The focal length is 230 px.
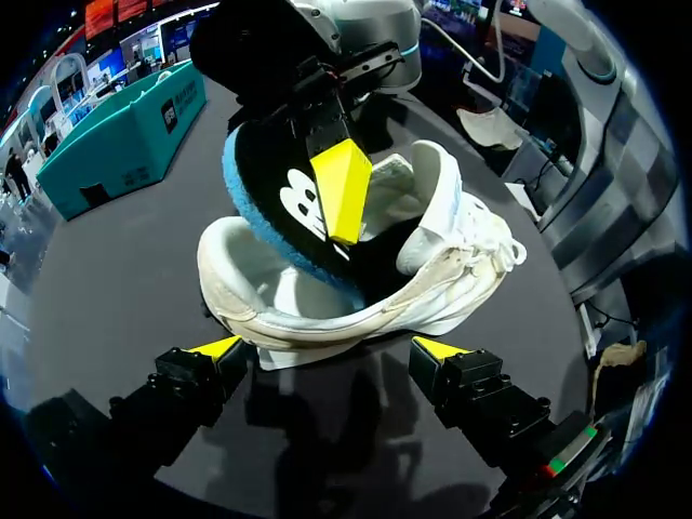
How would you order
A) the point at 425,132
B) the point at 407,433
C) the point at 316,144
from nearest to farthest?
the point at 316,144, the point at 407,433, the point at 425,132

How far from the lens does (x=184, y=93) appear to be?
0.287 metres

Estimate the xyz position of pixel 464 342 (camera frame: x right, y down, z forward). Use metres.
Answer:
(0.122, 0.081, 0.188)

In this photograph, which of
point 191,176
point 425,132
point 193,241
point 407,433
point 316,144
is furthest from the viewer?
point 425,132

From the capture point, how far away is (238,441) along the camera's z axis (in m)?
0.126

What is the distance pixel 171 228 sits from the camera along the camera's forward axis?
0.221 metres

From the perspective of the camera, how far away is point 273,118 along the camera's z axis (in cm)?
11.3

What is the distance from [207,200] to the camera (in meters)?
0.247

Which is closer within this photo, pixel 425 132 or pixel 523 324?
pixel 523 324

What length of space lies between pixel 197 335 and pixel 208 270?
12.8 cm

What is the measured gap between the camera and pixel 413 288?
0.105 metres

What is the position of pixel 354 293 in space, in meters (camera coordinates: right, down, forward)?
(0.006, 0.014, 0.093)

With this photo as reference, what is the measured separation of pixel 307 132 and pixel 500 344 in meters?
0.258

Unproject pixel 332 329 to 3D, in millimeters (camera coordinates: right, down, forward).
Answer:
(-3, 34, 106)

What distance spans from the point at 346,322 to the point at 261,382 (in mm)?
108

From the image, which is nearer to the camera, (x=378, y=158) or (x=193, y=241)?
(x=193, y=241)

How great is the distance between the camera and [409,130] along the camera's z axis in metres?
0.392

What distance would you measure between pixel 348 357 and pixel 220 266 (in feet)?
0.439

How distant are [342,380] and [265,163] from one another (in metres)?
0.163

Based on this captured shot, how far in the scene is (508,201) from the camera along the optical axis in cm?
31.7

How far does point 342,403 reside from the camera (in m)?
0.156

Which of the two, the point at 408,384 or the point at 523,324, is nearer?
the point at 408,384

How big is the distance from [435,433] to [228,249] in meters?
0.210
